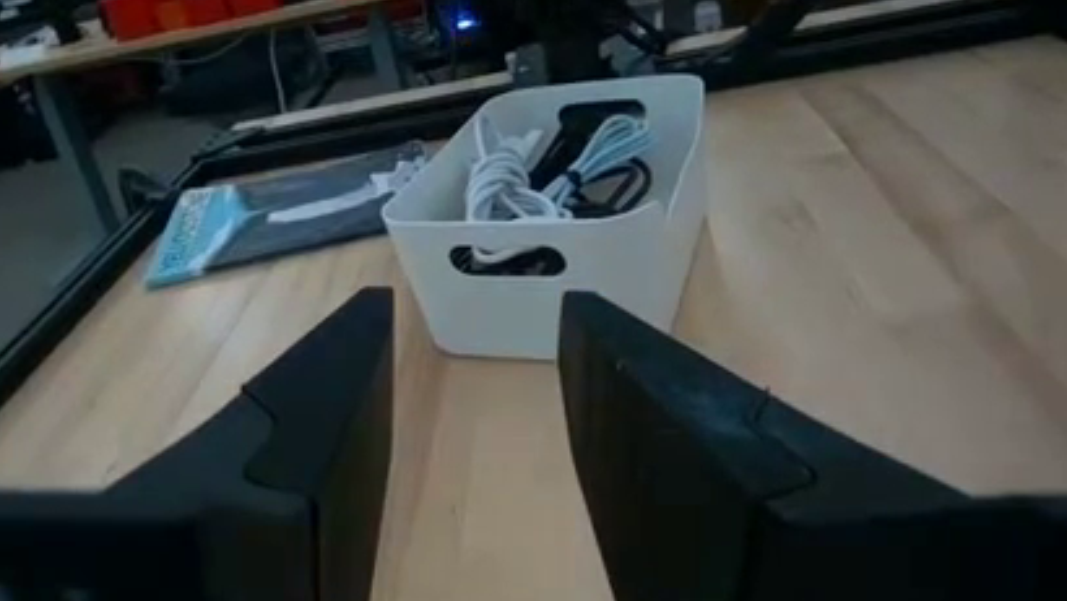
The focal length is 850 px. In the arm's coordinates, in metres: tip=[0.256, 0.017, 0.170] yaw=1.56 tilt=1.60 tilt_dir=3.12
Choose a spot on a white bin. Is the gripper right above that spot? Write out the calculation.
White bin: at (493, 313)
Going straight down, the gripper lands: below the image
Offset right in the image ≈ -0.002 m
Offset up in the image ≈ 0.273 m
Image right, in the arm's axes = (cos(yaw), sin(yaw)) = (cos(1.56), sin(1.56)) = (0.011, 1.000)
Image up, in the arm's axes = (-sin(yaw), cos(yaw)) = (-1.000, 0.011)
Move = offset right * image right + offset up * image up = -0.002 * (0.011, 1.000) + 0.273 * (-1.000, 0.011) = (-0.273, 0.001) m
Target = tip + move = (0.256, 0.017) + (-0.273, 0.001) = (-0.017, 0.018) m
Length of the move = sqrt((-0.273)^2 + 0.001^2) = 0.273 m
Lined up (within 0.02 m)? 0.273 >= 0.02, so no
